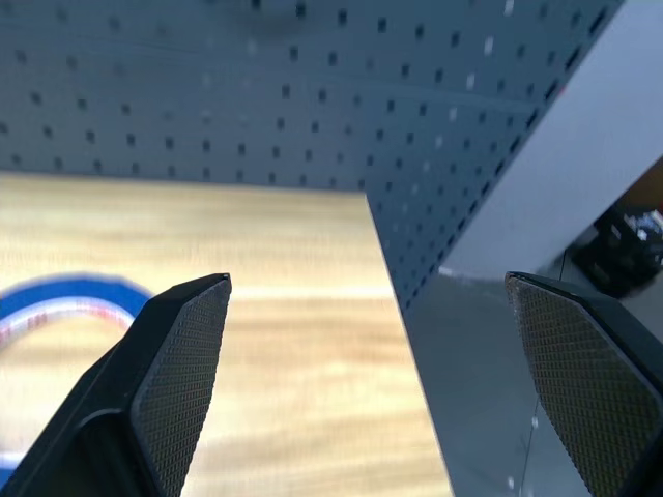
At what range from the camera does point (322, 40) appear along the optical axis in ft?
0.95

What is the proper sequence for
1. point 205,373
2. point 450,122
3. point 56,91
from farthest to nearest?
point 450,122 → point 56,91 → point 205,373

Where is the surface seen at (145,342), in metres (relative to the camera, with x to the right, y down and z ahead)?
(-0.030, 0.016, 0.067)

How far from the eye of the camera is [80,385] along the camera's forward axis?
62 mm

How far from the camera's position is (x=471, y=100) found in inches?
14.08

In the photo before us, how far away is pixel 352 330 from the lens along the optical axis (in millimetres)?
283

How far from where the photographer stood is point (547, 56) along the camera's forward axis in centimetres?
32.8

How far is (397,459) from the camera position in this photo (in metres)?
0.23

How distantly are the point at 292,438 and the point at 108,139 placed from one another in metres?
0.27

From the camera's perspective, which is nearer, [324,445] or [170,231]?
[324,445]

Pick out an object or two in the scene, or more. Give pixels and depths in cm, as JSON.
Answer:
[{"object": "blue tape", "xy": [65, 304], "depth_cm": 25.4}]

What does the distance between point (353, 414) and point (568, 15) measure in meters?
0.33

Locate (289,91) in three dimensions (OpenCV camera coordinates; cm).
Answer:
(-2.8, -12.3, 32.1)

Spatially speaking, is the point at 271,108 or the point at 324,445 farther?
the point at 271,108

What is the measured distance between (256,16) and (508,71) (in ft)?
0.69

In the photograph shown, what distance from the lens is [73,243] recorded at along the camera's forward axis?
28.3cm

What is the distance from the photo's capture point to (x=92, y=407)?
0.189 ft

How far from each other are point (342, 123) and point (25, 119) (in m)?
0.25
